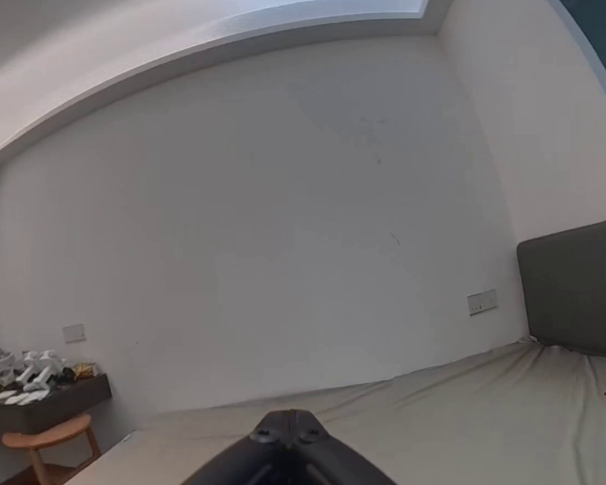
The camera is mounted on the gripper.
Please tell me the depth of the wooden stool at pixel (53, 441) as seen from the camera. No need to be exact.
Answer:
75 centimeters
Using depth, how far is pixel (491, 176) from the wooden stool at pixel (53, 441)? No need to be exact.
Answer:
236 centimeters
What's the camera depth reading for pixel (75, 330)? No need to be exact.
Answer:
142 centimeters
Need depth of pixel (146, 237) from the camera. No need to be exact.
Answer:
149 centimeters
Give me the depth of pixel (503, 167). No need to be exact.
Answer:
143 centimeters
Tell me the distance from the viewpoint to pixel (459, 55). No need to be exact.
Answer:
151 centimeters
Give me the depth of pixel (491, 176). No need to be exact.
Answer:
149 centimeters
